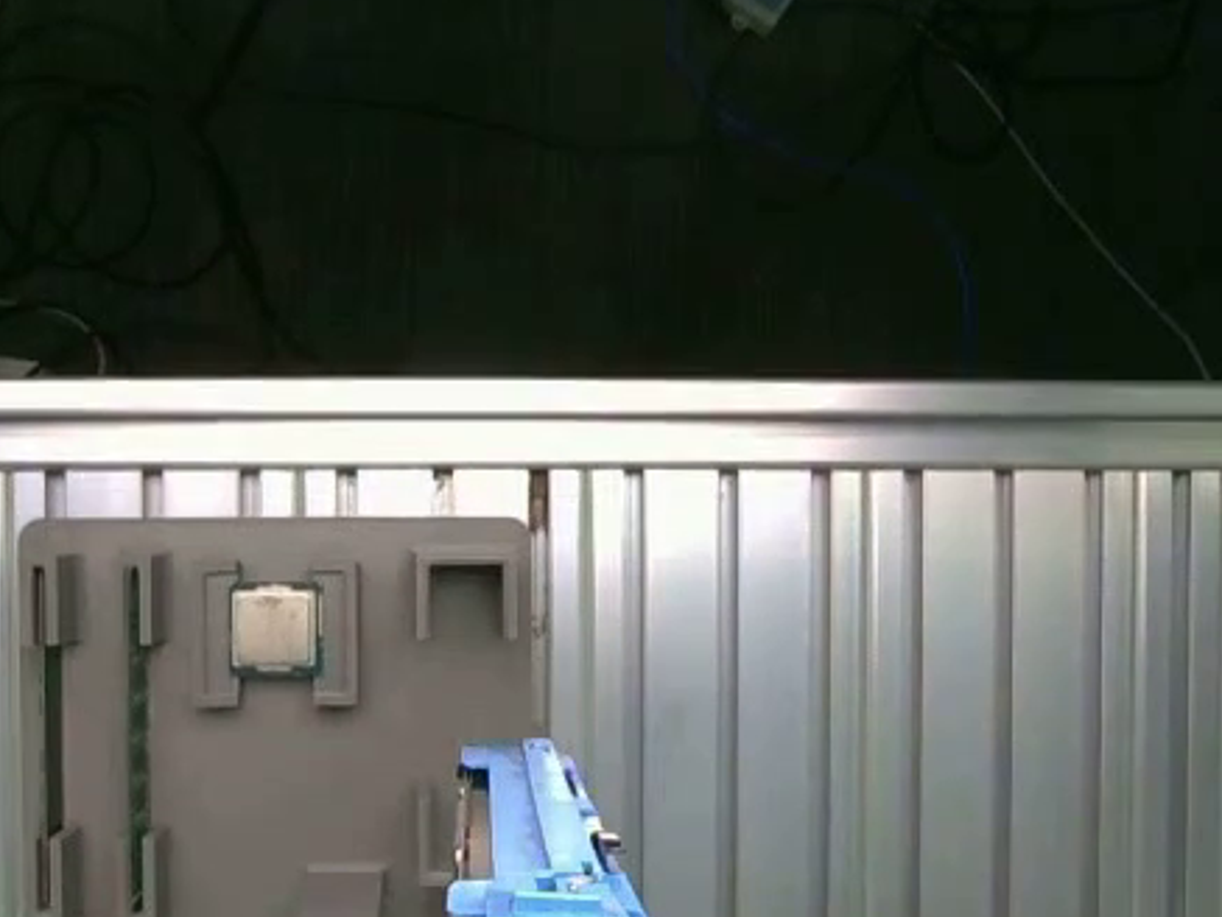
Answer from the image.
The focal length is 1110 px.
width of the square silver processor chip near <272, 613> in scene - 3.3 centimetres
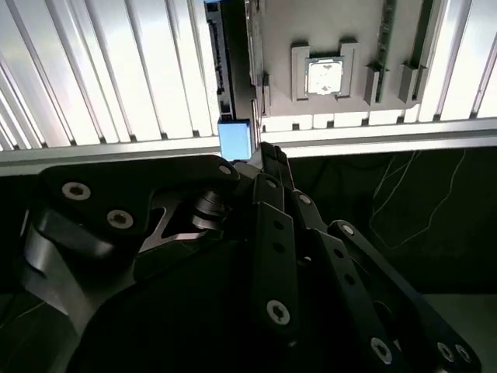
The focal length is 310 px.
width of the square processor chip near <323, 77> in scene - 3.5 centimetres
